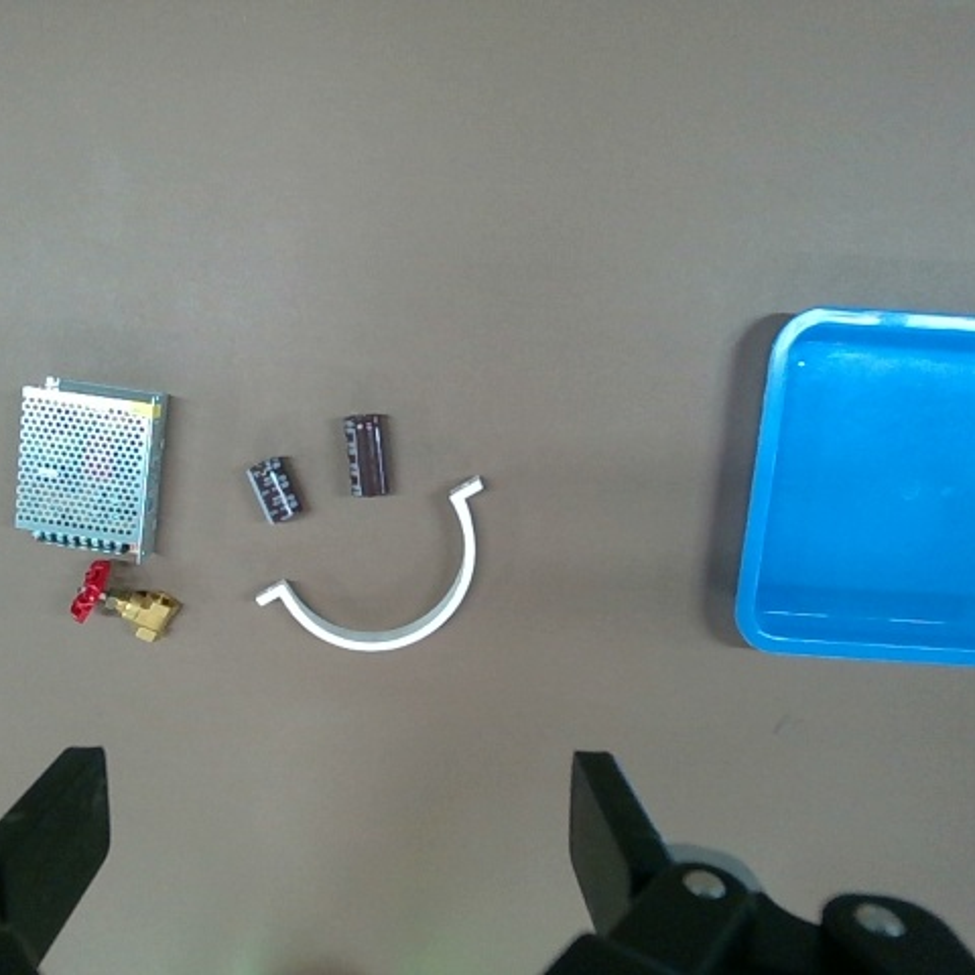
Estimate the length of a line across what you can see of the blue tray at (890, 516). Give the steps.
Actual size ≈ 26.4 cm
Opposite edges: (882, 659), (899, 312)
Size in the image = √((899 − 882)² + (659 − 312)²) = 347 px
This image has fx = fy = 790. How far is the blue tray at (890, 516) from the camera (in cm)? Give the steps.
Depth = focal length × actual size / size in the image = 790 × 26.4 / 347 = 60.1 cm
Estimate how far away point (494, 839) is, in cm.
67.5
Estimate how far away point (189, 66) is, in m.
0.576
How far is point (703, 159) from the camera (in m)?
0.579
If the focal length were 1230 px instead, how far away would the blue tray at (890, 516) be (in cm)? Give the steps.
Depth = focal length × actual size / size in the image = 1230 × 26.4 / 347 = 93.6 cm
